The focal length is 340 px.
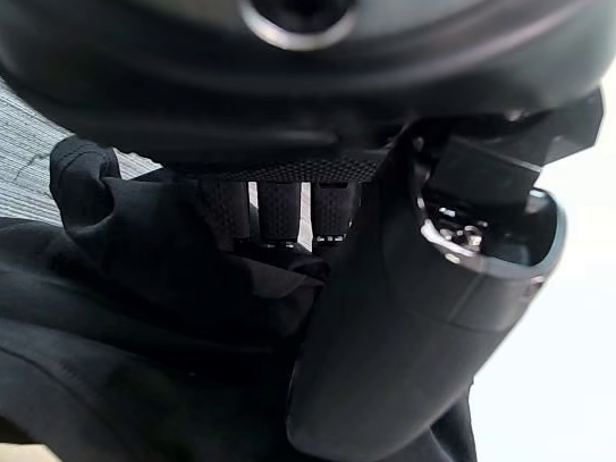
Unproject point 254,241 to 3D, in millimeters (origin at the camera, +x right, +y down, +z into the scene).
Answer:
(-21, 4, 138)

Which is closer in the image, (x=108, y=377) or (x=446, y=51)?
(x=446, y=51)

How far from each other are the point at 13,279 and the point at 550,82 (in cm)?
15.9

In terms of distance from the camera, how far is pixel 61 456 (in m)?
0.08

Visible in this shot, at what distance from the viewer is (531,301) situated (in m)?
0.06

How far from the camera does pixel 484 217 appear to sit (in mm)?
63

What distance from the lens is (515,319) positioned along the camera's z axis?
0.197 ft

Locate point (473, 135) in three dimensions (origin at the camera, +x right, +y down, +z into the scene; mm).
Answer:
(27, -15, 56)

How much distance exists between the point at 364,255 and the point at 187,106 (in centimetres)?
4.0

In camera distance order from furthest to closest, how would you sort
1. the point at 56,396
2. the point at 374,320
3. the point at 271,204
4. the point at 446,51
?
the point at 271,204
the point at 56,396
the point at 374,320
the point at 446,51

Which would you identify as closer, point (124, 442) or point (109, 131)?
point (109, 131)

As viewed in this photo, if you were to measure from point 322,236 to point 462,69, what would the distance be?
99 millimetres

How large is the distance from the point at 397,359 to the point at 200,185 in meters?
0.08

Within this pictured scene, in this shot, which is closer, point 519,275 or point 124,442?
point 519,275

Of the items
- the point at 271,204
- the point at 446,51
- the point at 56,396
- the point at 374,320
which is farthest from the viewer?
the point at 271,204

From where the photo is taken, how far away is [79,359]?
0.10m

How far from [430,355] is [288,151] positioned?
0.05m

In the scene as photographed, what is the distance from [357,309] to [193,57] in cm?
5.0

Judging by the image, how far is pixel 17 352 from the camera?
99 millimetres

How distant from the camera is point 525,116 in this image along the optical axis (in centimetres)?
5.5

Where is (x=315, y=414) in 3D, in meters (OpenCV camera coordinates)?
(0.002, 0.043, 0.079)

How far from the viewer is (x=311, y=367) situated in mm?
80

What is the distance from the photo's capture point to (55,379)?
0.310 ft
